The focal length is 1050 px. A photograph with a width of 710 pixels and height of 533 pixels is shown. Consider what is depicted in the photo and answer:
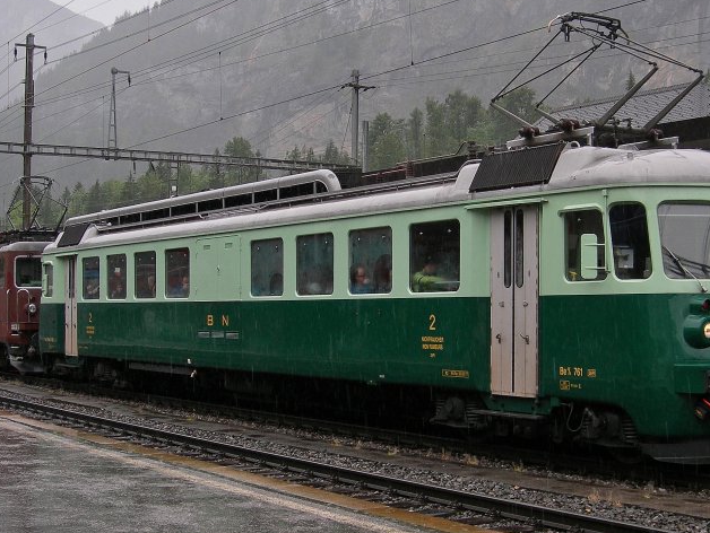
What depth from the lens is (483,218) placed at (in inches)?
453

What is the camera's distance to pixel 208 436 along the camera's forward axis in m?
13.8

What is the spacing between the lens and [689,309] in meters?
9.86

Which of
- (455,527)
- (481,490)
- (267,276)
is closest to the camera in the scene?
(455,527)

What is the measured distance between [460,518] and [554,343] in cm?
261

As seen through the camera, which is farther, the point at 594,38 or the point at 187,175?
the point at 187,175

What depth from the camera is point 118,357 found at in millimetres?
19418

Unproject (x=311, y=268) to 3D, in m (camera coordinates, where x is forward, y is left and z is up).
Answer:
(14.11, 0.58, -0.02)

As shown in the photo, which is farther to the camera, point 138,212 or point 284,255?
point 138,212

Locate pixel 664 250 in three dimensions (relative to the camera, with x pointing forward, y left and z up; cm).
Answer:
(1005, -297, 16)

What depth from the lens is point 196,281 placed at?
55.1 ft

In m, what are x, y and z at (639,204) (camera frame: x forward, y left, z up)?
(10.16, -2.76, 0.60)

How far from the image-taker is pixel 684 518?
28.0 ft

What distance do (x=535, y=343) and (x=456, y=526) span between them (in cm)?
306

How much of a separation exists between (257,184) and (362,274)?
3578 millimetres

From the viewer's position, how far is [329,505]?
29.7 feet

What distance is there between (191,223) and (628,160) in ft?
28.4

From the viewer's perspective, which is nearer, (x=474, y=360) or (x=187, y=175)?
(x=474, y=360)

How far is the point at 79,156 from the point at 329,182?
20332 mm

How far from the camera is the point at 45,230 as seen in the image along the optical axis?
2535cm

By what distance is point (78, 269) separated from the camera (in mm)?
21007

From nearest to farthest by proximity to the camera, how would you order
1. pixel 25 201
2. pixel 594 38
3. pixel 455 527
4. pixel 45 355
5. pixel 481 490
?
pixel 455 527 → pixel 481 490 → pixel 594 38 → pixel 45 355 → pixel 25 201

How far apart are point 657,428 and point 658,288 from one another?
4.34ft
